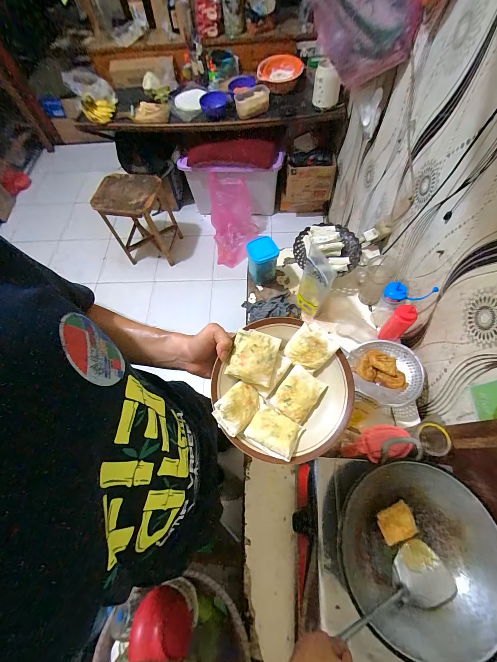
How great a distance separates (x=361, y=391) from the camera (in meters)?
0.65

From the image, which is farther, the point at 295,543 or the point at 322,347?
the point at 295,543

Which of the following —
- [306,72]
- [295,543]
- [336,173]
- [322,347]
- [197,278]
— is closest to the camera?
[322,347]

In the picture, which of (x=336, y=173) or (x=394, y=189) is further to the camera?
(x=336, y=173)

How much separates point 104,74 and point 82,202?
828mm

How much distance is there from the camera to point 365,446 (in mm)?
657

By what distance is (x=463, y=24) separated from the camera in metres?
0.60

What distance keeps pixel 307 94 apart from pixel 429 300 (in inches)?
50.44

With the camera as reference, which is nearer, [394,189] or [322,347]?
[322,347]

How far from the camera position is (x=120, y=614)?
58.7 centimetres

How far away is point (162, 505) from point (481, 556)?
61.9 centimetres

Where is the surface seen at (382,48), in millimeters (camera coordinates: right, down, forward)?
(381, -806, 760)

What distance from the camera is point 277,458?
1.222 ft

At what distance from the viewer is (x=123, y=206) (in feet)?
4.59

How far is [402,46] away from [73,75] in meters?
1.67

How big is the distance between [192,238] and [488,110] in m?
1.66

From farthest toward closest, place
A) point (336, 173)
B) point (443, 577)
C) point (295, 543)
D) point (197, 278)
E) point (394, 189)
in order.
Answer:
point (197, 278) → point (336, 173) → point (394, 189) → point (295, 543) → point (443, 577)

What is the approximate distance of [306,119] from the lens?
1474 mm

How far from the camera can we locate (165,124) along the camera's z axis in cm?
146.8

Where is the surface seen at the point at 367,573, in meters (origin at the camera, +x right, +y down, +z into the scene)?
(0.235, 0.479, 0.527)

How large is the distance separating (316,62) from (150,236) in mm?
1265

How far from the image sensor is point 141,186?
1.44 metres

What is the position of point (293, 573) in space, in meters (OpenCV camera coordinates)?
(0.111, 0.594, 0.653)
